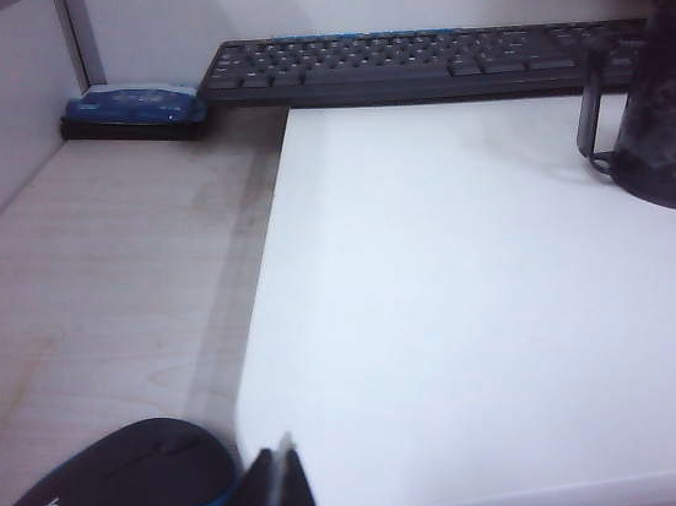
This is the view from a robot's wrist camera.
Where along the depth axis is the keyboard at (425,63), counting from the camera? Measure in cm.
I'd estimate 44.2 cm.

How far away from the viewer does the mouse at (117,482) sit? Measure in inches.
That's 8.1 in.

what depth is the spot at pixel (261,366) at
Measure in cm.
22.0 cm.

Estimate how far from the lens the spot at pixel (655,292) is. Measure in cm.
It's roughly 25.0 cm from the lens.

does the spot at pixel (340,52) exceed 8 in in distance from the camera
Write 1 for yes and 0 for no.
1

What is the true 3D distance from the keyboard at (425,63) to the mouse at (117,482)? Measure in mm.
~365 mm

